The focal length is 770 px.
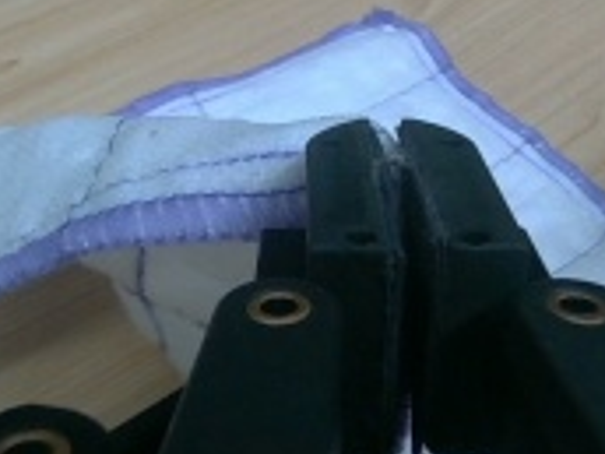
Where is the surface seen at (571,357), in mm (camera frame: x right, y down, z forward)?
(23, 11, 66)

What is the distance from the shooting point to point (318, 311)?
7.2 centimetres

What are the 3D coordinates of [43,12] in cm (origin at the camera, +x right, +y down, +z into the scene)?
(-10.5, -8.8, 30.6)

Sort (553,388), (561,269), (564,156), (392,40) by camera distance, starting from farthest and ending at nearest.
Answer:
(392,40), (564,156), (561,269), (553,388)

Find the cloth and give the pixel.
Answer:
(26, 198)

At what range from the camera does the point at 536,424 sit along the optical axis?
7.1 centimetres

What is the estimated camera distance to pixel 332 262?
0.256 feet

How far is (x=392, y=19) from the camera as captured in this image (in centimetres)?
31.2

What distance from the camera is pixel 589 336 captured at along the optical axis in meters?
0.07

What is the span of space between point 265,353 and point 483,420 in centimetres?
2.9

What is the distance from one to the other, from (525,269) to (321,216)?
0.073 ft

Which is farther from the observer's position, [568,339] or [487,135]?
[487,135]

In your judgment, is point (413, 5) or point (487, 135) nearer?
point (487, 135)

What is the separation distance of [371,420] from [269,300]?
1.8cm

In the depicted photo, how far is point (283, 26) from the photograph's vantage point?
311 mm

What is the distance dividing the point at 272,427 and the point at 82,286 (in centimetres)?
18.6

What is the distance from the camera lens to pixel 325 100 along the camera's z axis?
0.28m

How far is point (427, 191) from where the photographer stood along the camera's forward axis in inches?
3.51
